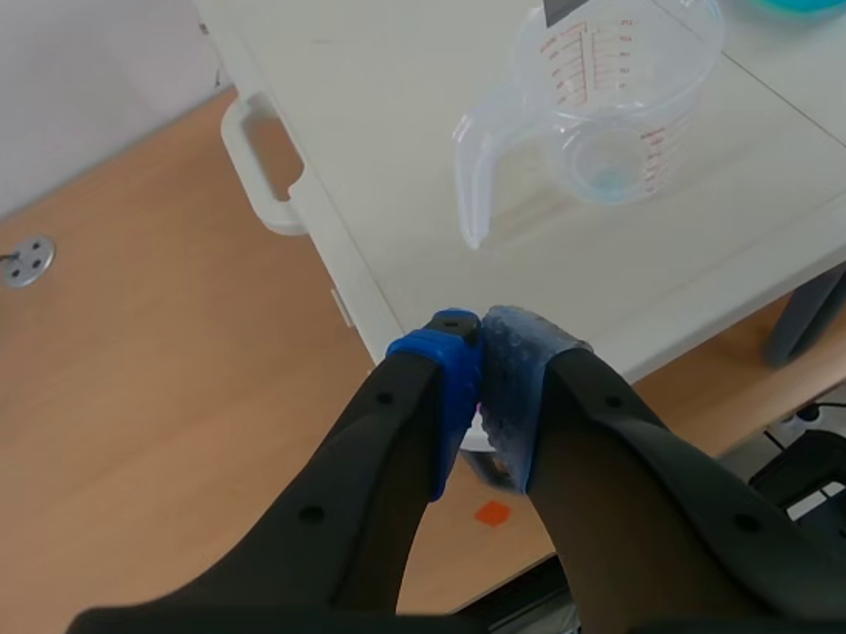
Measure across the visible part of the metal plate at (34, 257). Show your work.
True size ≈ 7.5 cm
Edge pixels: (6, 284), (51, 240)
Apparent size = √((51 − 6)² + (284 − 240)²) = 63 px
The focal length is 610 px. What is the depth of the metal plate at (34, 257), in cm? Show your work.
Distance = focal length × true size / apparent size = 610 × 7.5 / 63 = 72.6 cm
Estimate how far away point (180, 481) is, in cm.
56.6
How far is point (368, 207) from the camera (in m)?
0.375
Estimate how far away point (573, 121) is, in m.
0.272
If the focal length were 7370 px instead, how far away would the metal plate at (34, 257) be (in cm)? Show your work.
Distance = focal length × true size / apparent size = 7370 × 7.5 / 63 = 877.4 cm
